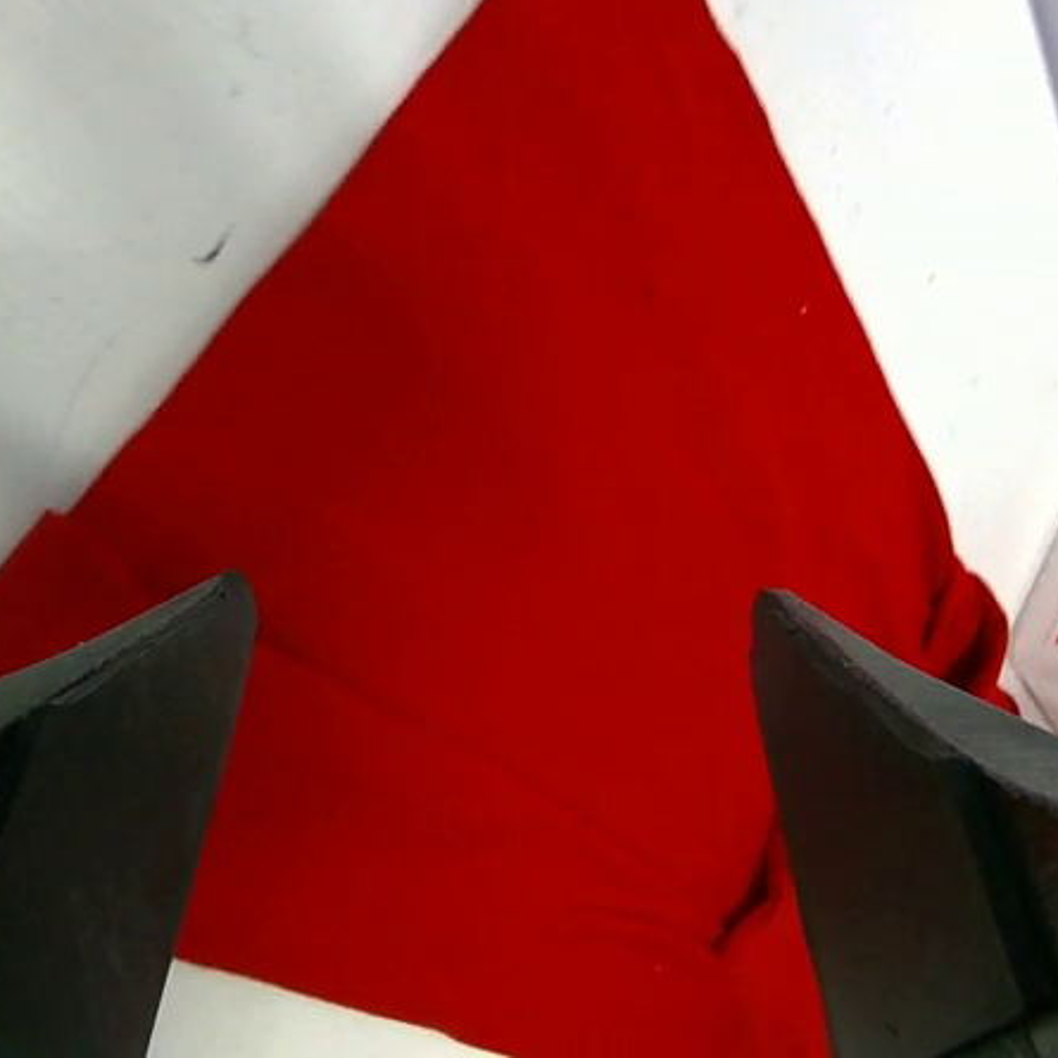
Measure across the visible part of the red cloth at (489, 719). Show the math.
Actual size ≈ 35.2 cm
Opposite edges: (270, 981), (845, 297)
Size in the image = √((845 − 270)² + (981 − 297)²) = 894 px
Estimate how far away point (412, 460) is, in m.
0.28
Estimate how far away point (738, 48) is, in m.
0.34
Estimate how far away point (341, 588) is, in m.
0.28
